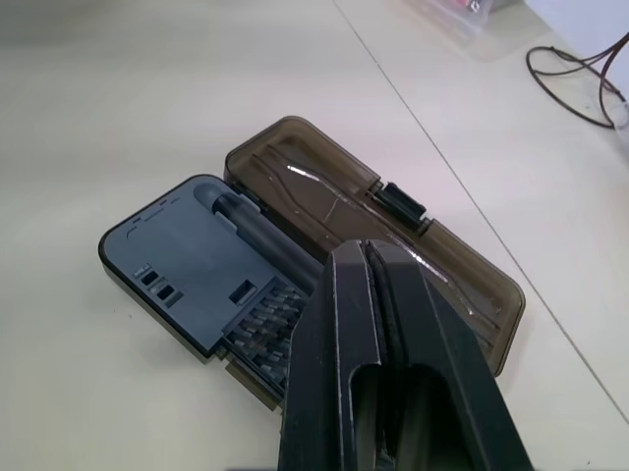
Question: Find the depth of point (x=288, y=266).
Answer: 206mm

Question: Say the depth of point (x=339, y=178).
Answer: 275mm

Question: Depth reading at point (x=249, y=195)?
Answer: 237mm

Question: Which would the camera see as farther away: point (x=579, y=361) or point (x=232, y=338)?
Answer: point (x=579, y=361)

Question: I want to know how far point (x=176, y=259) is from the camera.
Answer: 196mm

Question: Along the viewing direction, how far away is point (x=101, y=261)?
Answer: 189mm

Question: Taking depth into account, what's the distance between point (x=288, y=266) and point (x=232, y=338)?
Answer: 47mm

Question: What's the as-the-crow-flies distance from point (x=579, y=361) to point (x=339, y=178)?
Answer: 211mm

